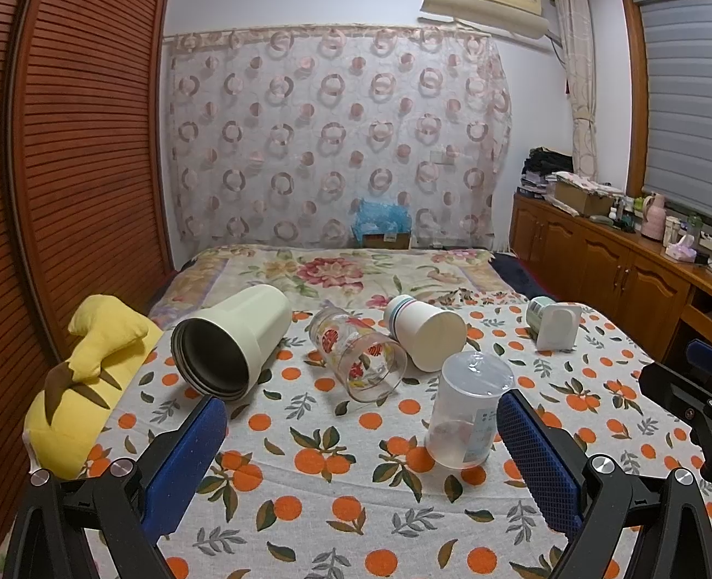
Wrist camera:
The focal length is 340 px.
camera distance difference the yellow plush toy @ (84, 377) vs the white paper cup @ (426, 330) = 0.058 metres
the orange-print cloth @ (341, 520) observed depth = 0.194 metres
pixel (442, 261) camera range = 1.485 metres
pixel (324, 242) depth = 2.248 metres
viewer distance to pixel (403, 474) = 0.232 metres
pixel (562, 120) observed depth = 1.948 metres
depth to pixel (409, 232) = 2.099 metres
